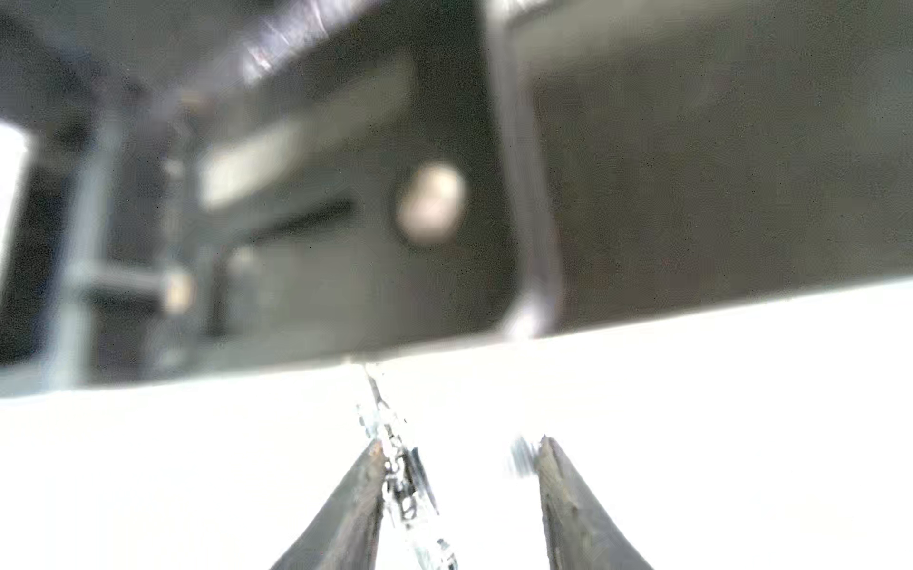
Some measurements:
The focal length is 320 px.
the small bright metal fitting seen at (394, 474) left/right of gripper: Left
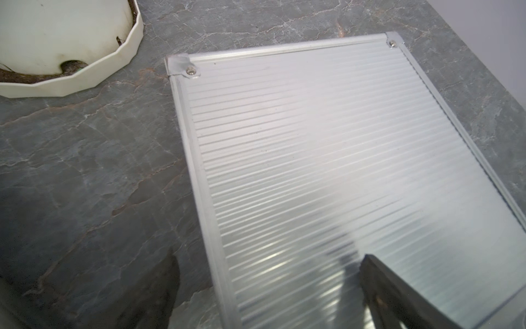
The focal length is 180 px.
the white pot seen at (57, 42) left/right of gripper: Left
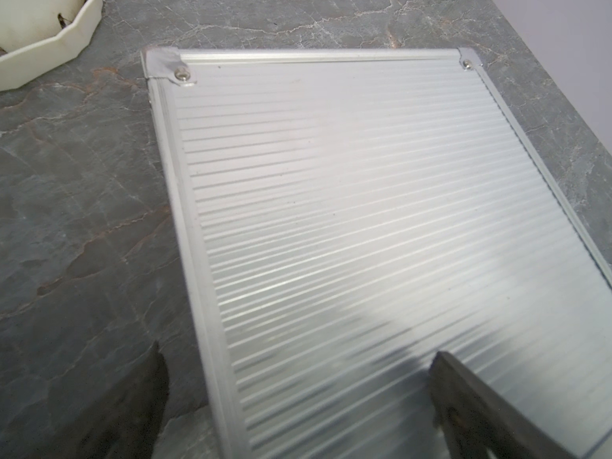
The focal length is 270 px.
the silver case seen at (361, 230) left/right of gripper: Right
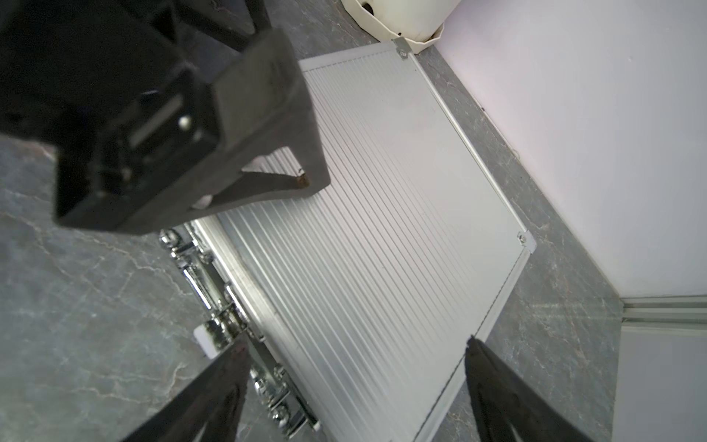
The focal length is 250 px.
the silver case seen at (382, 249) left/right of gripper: Right
